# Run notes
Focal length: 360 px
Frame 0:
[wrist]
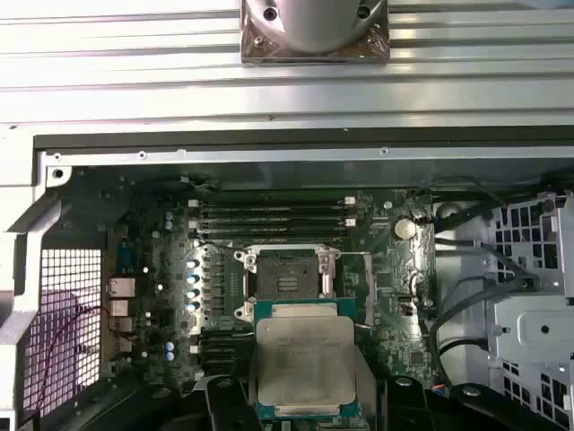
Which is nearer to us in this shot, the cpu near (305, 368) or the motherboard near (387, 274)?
the cpu
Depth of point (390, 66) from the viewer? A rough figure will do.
38 centimetres
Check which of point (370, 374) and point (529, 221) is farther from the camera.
point (529, 221)
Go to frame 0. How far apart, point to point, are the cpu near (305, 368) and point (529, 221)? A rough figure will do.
25 centimetres
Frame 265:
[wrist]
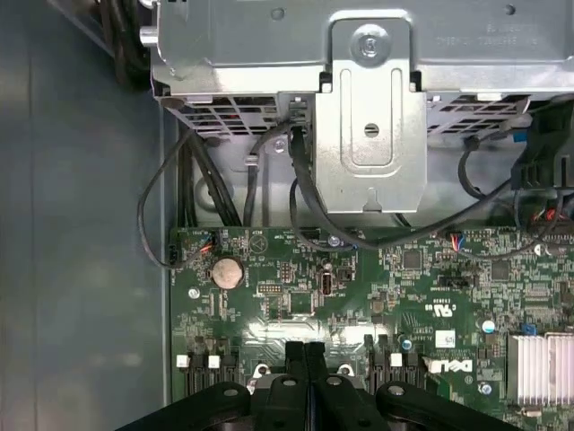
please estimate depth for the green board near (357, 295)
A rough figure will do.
24 centimetres
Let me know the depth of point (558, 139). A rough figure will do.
16 centimetres
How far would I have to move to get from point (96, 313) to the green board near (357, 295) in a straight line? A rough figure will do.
15 centimetres
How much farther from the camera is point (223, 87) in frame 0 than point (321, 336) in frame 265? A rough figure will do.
15 centimetres
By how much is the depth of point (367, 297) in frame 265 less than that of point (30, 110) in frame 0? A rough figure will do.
15 centimetres
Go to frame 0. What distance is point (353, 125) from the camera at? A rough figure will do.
38 centimetres
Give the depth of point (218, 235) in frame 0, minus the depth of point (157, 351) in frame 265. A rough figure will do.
12 centimetres
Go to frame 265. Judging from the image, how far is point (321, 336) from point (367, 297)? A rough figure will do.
4 centimetres
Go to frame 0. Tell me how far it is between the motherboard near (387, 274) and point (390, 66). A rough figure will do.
22 centimetres
